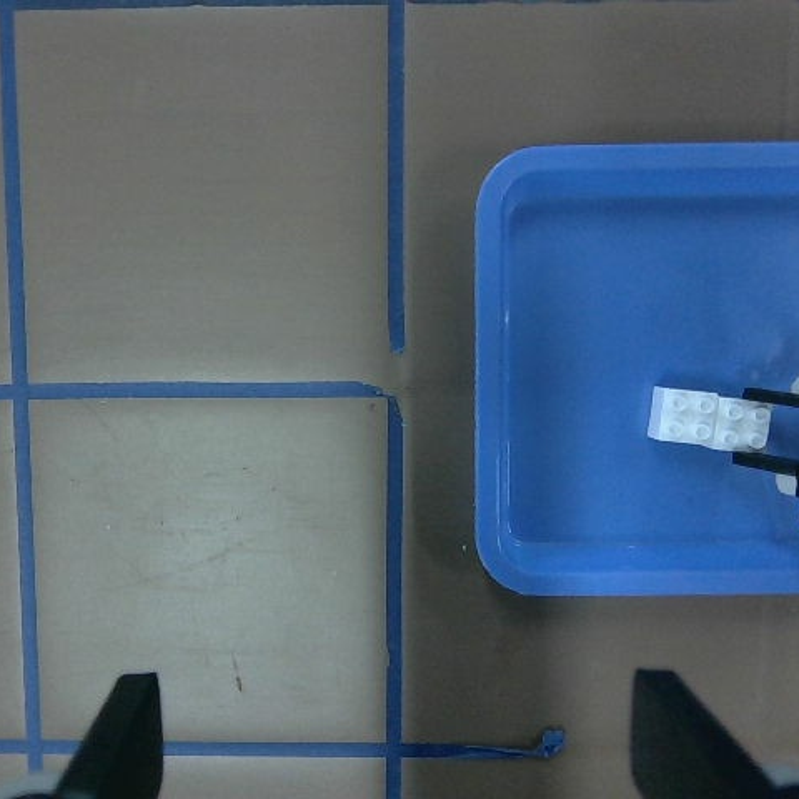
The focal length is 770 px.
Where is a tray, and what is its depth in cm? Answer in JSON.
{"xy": [495, 333], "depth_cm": 45.5}
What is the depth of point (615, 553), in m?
0.487
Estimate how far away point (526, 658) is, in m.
0.504
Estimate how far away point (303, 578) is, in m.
0.504
